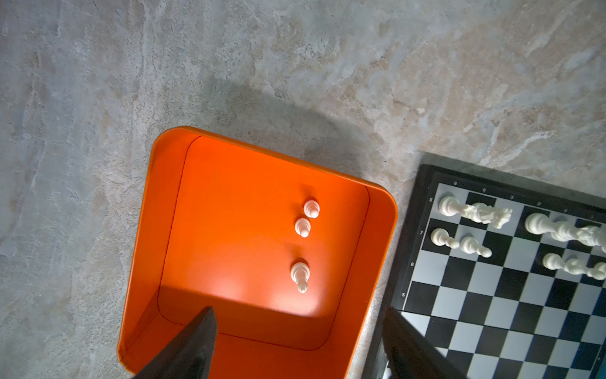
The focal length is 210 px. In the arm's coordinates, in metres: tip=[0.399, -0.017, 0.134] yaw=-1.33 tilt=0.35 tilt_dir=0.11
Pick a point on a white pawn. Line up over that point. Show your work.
White pawn: at (440, 238)
Going straight down, the gripper lands at: (290, 233)
Error right in the picture ≈ 0.145 m
Error up in the picture ≈ -0.003 m
Picture right, in the arm's axes = (cos(yaw), sin(yaw)) = (cos(-1.33), sin(-1.33)) = (0.238, -0.971)
Picture up, in the arm's axes = (-sin(yaw), cos(yaw)) = (0.971, 0.238)
Move = error right * picture right + error up * picture up = 0.145 * (0.238, -0.971) + (-0.003) * (0.971, 0.238) = (0.032, -0.142) m
Target = tip + move = (0.399, -0.017) + (0.032, -0.142) = (0.431, -0.159) m
Distance to move = sqrt(0.032^2 + (-0.142)^2) = 0.146 m
Lined up to begin with (within 0.02 m)? 0.146 >= 0.02, so no
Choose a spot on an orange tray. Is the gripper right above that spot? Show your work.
Orange tray: at (219, 245)
Going straight down, the gripper lands at: (290, 233)
Error right in the picture ≈ -0.071 m
Error up in the picture ≈ -0.010 m
Picture right, in the arm's axes = (cos(yaw), sin(yaw)) = (cos(-1.33), sin(-1.33)) = (0.238, -0.971)
Picture up, in the arm's axes = (-sin(yaw), cos(yaw)) = (0.971, 0.238)
Move = error right * picture right + error up * picture up = -0.071 * (0.238, -0.971) + (-0.010) * (0.971, 0.238) = (-0.027, 0.067) m
Target = tip + move = (0.399, -0.017) + (-0.027, 0.067) = (0.372, 0.050) m
Distance to move = sqrt((-0.027)^2 + 0.067^2) = 0.072 m
Lined up (within 0.02 m)? 0.072 >= 0.02, so no
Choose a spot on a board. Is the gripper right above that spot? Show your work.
Board: at (512, 319)
Going straight down, the gripper lands at: (290, 233)
Error right in the picture ≈ 0.244 m
Error up in the picture ≈ -0.093 m
Picture right, in the arm's axes = (cos(yaw), sin(yaw)) = (cos(-1.33), sin(-1.33)) = (0.238, -0.971)
Picture up, in the arm's axes = (-sin(yaw), cos(yaw)) = (0.971, 0.238)
Move = error right * picture right + error up * picture up = 0.244 * (0.238, -0.971) + (-0.093) * (0.971, 0.238) = (-0.032, -0.259) m
Target = tip + move = (0.399, -0.017) + (-0.032, -0.259) = (0.367, -0.276) m
Distance to move = sqrt((-0.032)^2 + (-0.259)^2) = 0.261 m
Lined up (within 0.02 m)? 0.261 >= 0.02, so no
